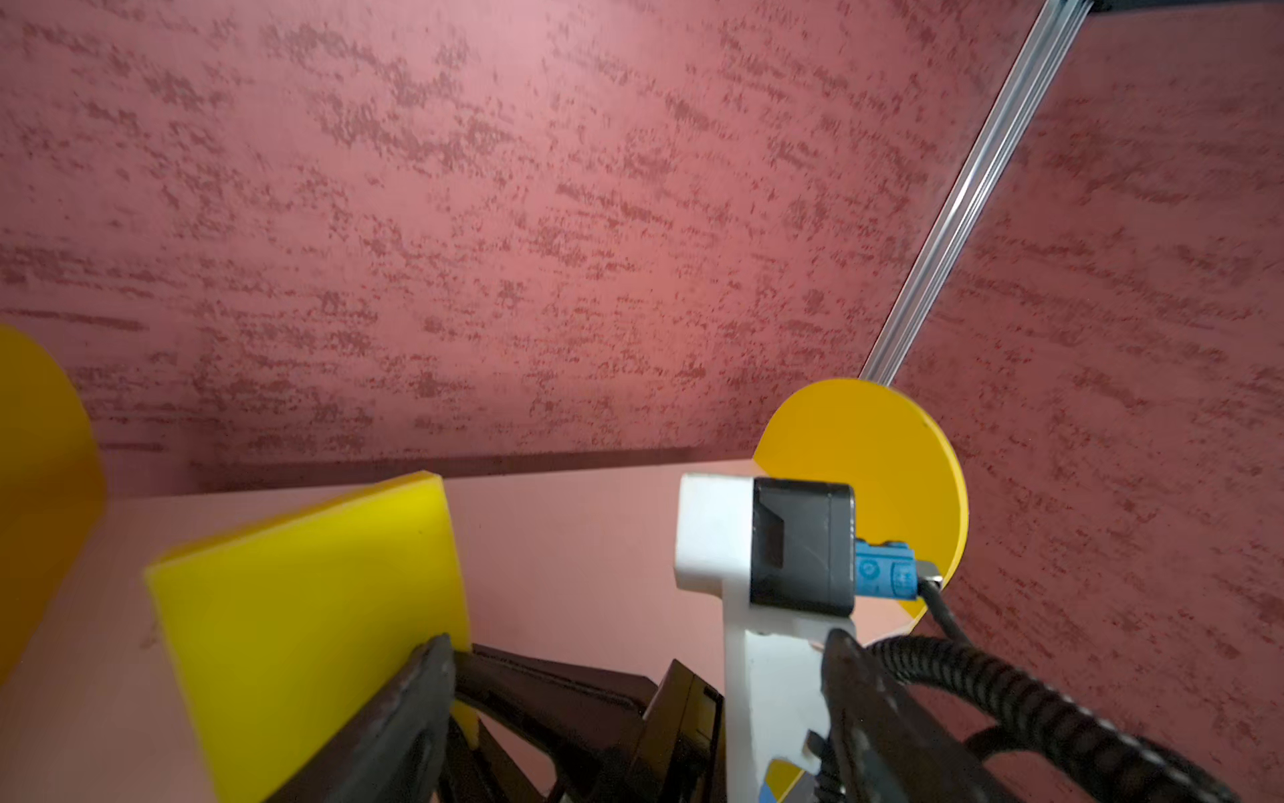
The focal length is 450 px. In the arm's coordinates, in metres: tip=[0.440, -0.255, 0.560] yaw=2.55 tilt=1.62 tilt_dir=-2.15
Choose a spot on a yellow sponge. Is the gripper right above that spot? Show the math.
Yellow sponge: pixel (296, 606)
Spot straight below the gripper: (584, 784)
Error right in the picture ≈ -0.085 m
Error up in the picture ≈ 0.028 m
Picture right, in the arm's axes = (cos(yaw), sin(yaw)) = (cos(2.55), sin(2.55)) = (-0.830, 0.558)
Picture up, in the arm's axes = (-sin(yaw), cos(yaw)) = (-0.558, -0.830)
Move = error right · picture right + error up · picture up = -0.085 · (-0.830, 0.558) + 0.028 · (-0.558, -0.830) = (0.055, -0.071) m
Target = tip + move = (0.440, -0.255) + (0.055, -0.071) = (0.495, -0.326) m
Length of the move = √(0.055² + (-0.071)²) = 0.090 m
Lined up (within 0.02 m)? 0.090 ≥ 0.02, so no
